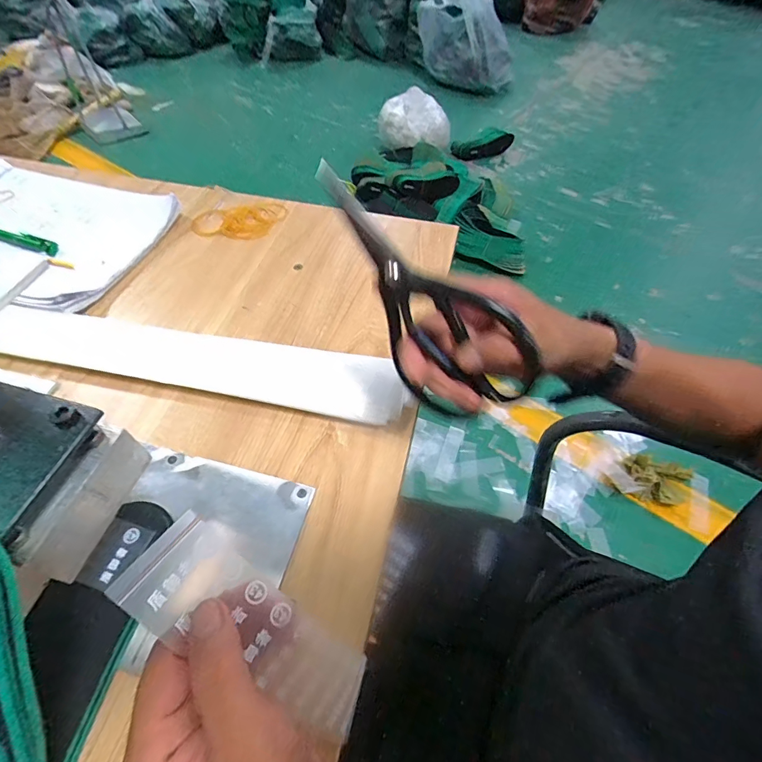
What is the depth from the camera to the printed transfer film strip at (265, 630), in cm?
19.6
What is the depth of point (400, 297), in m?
0.278
